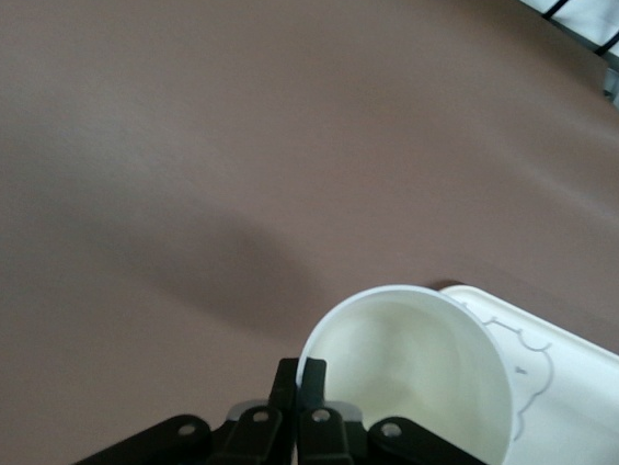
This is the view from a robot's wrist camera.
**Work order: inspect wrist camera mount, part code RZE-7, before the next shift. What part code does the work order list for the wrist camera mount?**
RZE-7

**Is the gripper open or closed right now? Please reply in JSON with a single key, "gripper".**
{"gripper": "closed"}

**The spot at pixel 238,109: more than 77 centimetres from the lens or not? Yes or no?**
no

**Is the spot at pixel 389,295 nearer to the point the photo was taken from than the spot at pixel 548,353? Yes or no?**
yes

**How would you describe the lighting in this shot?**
The lighting is soft and rather dim, with a blurry shadow falling across the brownish surface.

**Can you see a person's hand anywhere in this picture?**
No, there isn't a person's hand in view.

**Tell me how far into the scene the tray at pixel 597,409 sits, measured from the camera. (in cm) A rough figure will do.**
32 centimetres

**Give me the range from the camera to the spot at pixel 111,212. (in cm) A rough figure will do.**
33 centimetres

